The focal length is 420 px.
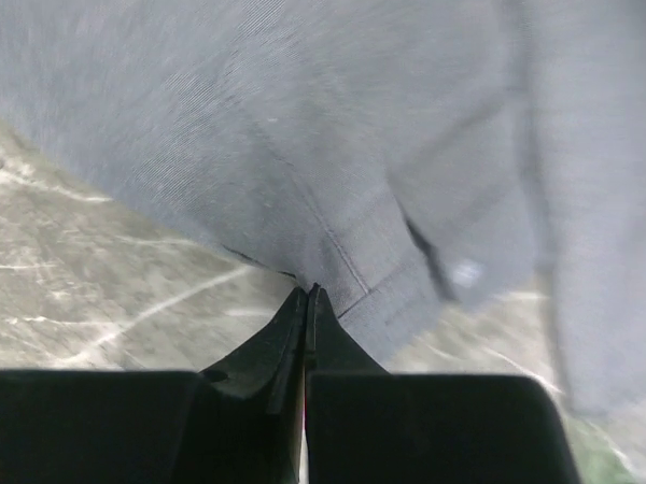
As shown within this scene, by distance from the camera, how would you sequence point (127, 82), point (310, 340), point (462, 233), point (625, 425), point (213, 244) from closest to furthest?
point (310, 340) → point (127, 82) → point (213, 244) → point (462, 233) → point (625, 425)

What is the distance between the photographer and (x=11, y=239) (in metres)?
0.14

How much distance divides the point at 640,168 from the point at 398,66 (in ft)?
0.38

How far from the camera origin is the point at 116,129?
12.8 centimetres

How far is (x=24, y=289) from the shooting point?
0.15 m

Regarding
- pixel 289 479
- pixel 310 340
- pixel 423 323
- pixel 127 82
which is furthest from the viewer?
pixel 423 323

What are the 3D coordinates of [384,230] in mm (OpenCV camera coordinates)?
(25, -4, 168)

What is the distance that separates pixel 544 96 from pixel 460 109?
0.03 m

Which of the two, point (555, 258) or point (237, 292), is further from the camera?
point (555, 258)

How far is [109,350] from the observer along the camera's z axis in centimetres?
17.2

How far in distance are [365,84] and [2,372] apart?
0.408ft

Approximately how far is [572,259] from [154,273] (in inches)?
7.16

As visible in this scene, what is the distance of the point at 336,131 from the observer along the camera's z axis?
0.469ft

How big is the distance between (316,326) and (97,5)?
3.89 inches

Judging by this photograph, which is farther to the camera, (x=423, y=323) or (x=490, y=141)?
(x=423, y=323)

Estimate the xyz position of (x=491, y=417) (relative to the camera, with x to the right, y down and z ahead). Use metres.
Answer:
(0.013, 0.013, 0.031)

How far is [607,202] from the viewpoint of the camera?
180 millimetres

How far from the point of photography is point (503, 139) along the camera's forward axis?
156mm

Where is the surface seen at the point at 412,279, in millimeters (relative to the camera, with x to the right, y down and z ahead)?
(39, 16, 183)

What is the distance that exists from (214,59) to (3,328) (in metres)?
0.13

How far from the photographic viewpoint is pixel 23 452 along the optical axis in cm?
3.0

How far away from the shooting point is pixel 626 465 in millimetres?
338
